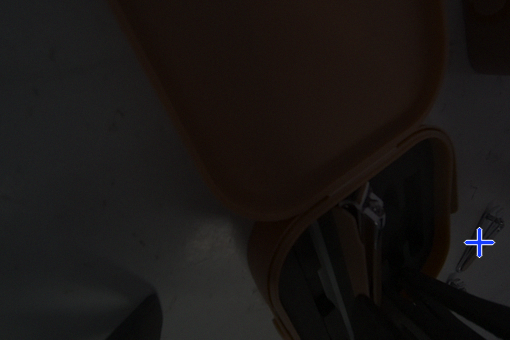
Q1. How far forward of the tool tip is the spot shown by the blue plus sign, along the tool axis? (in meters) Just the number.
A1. 0.098

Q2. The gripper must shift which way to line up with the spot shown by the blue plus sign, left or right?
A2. right

